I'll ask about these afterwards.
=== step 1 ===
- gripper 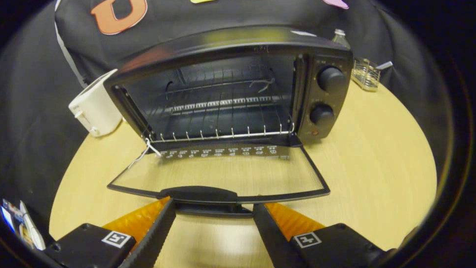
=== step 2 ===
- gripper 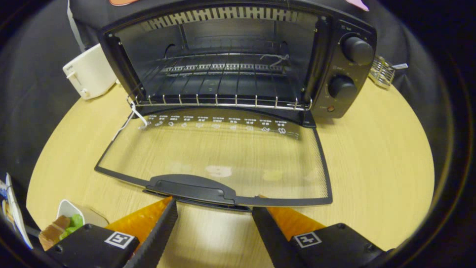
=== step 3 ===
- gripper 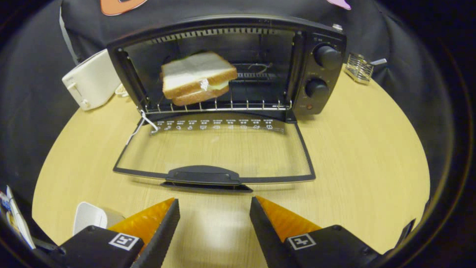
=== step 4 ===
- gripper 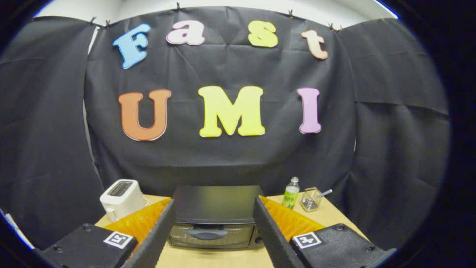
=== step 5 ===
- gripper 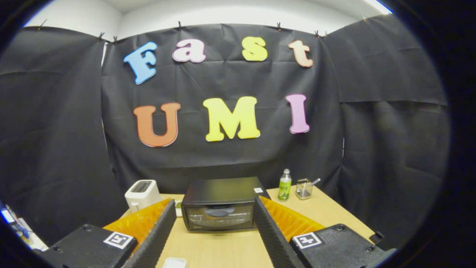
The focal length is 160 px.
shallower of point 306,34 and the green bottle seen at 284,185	green bottle seen at 284,185
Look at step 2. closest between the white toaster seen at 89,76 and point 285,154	point 285,154
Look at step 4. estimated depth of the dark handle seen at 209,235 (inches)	13.3
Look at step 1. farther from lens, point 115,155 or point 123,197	point 115,155
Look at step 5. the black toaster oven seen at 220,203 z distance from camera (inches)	19.8
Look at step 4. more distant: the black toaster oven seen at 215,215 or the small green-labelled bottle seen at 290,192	small green-labelled bottle
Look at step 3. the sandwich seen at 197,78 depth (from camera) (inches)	7.5
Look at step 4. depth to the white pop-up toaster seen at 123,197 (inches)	16.9
